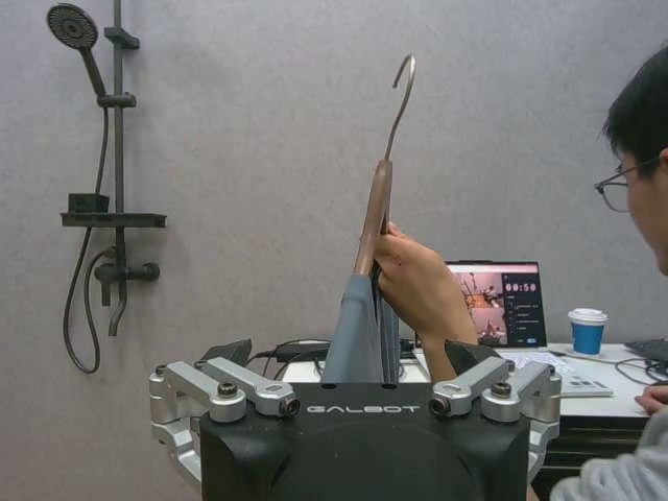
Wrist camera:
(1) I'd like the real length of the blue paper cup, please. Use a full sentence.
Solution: Measured along its longest side, the blue paper cup is about 12.0 cm.
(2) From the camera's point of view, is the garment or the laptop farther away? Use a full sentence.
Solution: Comparing the garment and the laptop, the more distant object is the laptop.
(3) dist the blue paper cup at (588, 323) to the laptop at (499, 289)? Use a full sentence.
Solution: Between the blue paper cup at (588, 323) and the laptop at (499, 289), the distance is 24.5 cm.
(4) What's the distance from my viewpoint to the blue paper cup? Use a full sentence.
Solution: Along the camera's viewing axis, the blue paper cup is 106.9 cm out.
